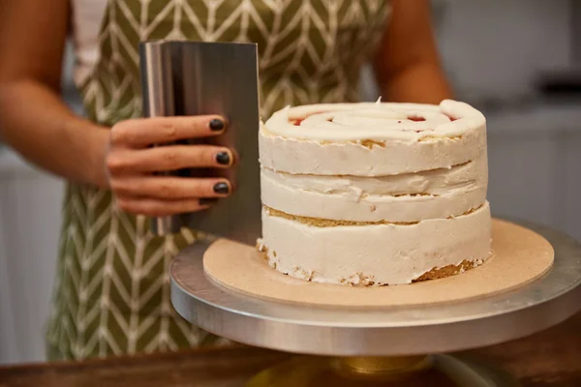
With the gripper opened to 30 mm, will the metal scraper blade near <211, 95> fit between the fingers?
No
Figure out the length of the metal scraper blade near <211, 95>.
154 mm
how wide would u say the cake near <375, 191> is
155 mm
What is the longest dimension of the round cake board near <473, 282>?
235 mm
